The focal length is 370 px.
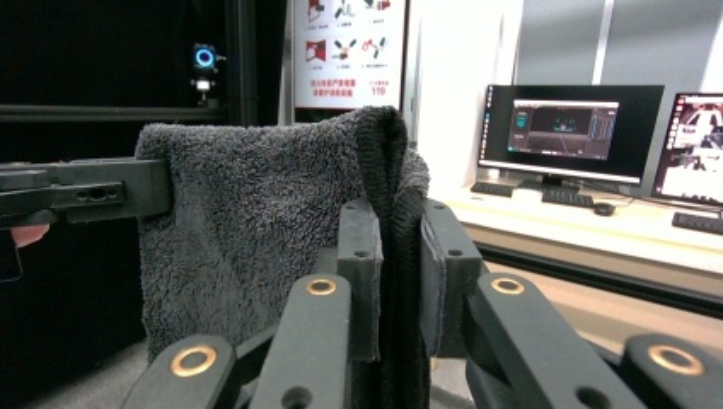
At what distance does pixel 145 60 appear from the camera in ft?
3.916

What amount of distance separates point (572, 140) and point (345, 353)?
5.345ft

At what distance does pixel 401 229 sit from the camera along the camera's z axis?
97 mm

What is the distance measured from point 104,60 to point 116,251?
25.92 inches

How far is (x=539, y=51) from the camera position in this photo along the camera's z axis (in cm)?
164.5

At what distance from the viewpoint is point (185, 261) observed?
17.1 cm

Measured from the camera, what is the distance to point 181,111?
127.5 cm

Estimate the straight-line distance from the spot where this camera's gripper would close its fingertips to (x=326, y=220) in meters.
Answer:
0.024

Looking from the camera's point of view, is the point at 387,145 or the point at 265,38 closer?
the point at 387,145

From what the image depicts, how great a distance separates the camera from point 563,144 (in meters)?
1.451

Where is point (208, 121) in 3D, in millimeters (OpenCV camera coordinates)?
(-565, -313, 1378)

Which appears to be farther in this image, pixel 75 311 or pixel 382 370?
pixel 75 311

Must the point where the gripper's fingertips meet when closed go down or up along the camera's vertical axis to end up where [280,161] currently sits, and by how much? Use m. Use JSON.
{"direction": "up", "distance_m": 0.026}

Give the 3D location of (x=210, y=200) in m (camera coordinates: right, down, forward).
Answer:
(-0.066, -0.002, 0.162)

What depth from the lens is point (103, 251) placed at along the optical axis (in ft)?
4.247

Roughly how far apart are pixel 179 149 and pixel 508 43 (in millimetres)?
1864

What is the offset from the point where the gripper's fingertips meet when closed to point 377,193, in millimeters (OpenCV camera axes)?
(-4, -12, -9)

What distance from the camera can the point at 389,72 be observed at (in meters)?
1.336

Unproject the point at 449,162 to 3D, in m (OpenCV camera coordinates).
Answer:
(0.348, -0.166, 1.440)

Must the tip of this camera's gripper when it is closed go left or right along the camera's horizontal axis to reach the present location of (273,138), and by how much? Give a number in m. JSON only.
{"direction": "left", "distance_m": 0.044}

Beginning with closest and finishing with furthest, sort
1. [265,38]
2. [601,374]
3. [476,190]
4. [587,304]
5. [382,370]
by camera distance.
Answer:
[601,374], [382,370], [587,304], [265,38], [476,190]

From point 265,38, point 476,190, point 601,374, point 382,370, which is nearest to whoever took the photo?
point 601,374

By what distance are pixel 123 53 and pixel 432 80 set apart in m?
1.002

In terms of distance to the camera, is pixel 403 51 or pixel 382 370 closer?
pixel 382 370

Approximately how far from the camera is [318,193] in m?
0.130

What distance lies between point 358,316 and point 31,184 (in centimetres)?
13.8

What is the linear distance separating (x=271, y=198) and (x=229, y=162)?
31 mm
